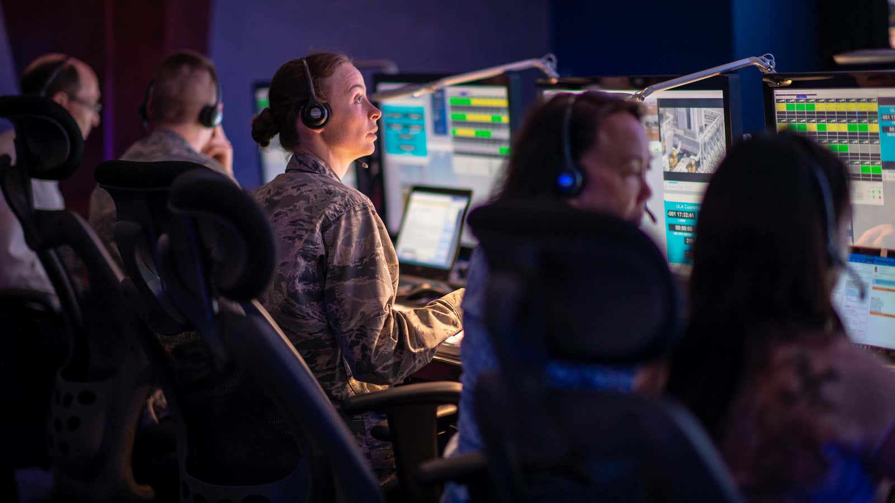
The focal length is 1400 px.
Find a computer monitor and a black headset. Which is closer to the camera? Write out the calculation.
Computer monitor: pixel (675, 148), depth ≈ 278.8 cm
Black headset: pixel (830, 224), depth ≈ 186.9 cm
Depths: 186.9 < 278.8
Answer: black headset
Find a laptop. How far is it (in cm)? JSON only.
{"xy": [430, 237], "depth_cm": 349.7}
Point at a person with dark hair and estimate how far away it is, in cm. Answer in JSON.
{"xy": [338, 247], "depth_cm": 260.9}
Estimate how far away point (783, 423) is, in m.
1.80
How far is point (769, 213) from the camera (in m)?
1.85
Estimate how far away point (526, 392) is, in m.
1.70
